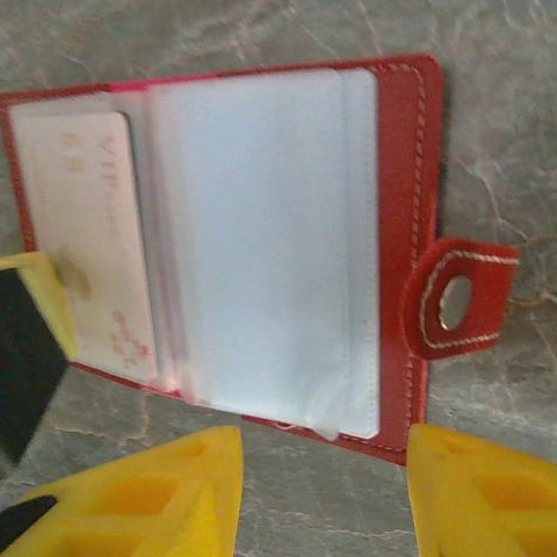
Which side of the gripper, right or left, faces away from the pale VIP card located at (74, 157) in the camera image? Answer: Right
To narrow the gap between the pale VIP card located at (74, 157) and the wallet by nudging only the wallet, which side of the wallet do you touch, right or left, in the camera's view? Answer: Right
